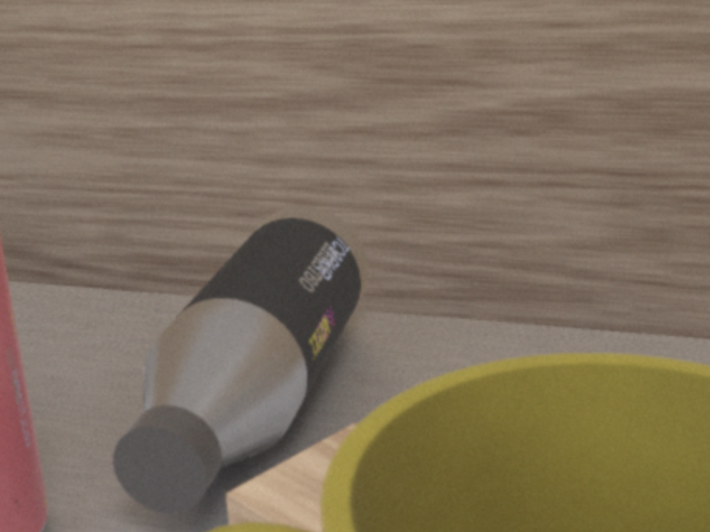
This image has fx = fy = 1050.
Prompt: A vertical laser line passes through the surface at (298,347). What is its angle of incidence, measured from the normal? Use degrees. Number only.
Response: 67

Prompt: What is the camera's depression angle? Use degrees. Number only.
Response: 22

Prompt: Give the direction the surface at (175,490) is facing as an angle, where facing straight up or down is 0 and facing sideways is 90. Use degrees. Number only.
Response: 90

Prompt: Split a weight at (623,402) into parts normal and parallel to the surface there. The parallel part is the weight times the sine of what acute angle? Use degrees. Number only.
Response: 89

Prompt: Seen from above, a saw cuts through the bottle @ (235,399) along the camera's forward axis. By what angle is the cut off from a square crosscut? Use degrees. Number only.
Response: 77

